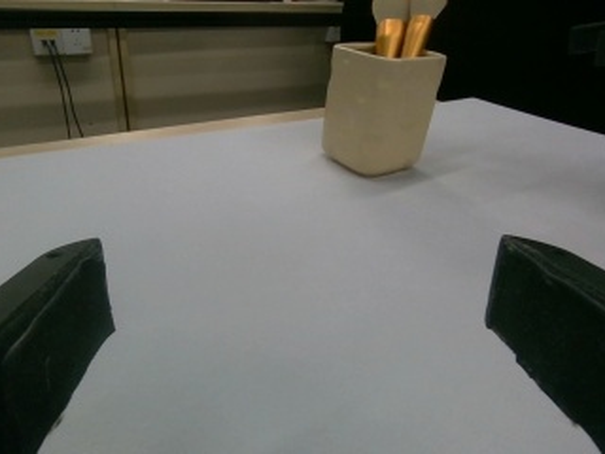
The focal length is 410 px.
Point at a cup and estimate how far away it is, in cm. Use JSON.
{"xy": [382, 89], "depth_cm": 34.5}
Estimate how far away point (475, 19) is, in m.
1.018
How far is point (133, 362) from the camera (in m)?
0.200
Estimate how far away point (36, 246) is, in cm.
27.6
